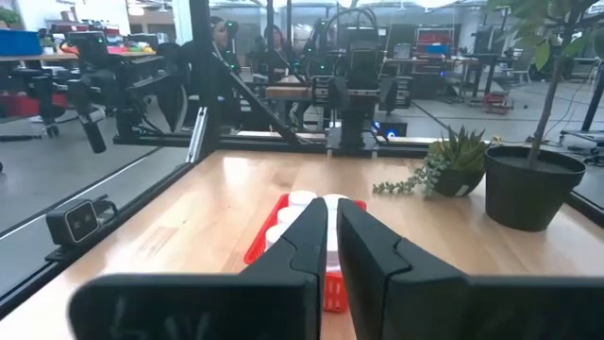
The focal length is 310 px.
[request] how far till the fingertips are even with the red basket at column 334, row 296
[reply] The red basket at column 334, row 296 is 14.0 cm ahead.
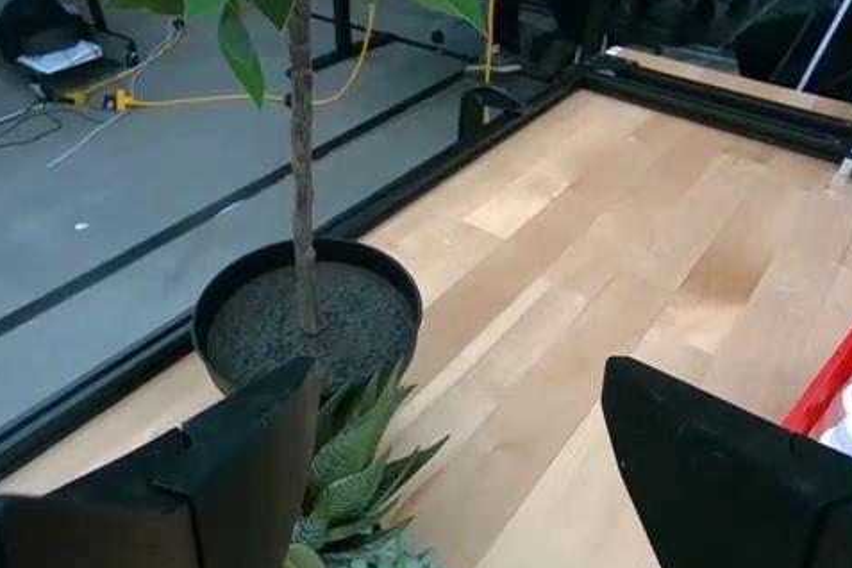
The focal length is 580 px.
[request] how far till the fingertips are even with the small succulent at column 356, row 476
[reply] The small succulent at column 356, row 476 is 9.4 cm ahead.
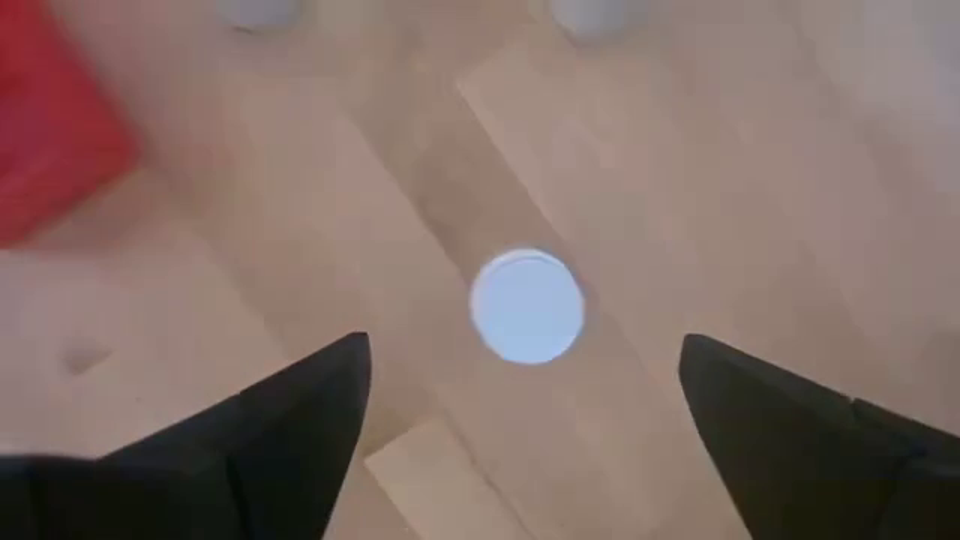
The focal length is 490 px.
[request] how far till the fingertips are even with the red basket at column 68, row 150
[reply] The red basket at column 68, row 150 is 10.0 cm ahead.
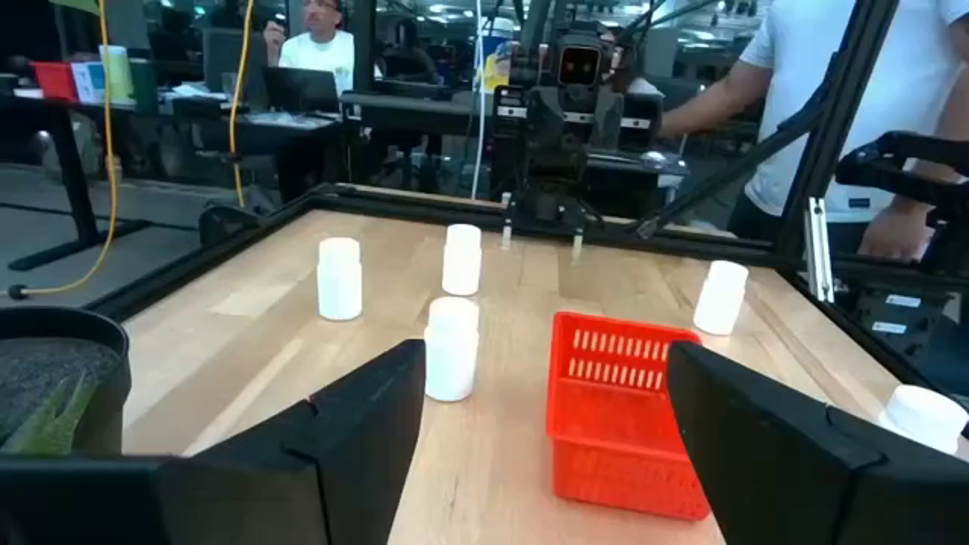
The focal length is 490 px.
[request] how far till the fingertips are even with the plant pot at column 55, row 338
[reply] The plant pot at column 55, row 338 is 12.6 cm ahead.
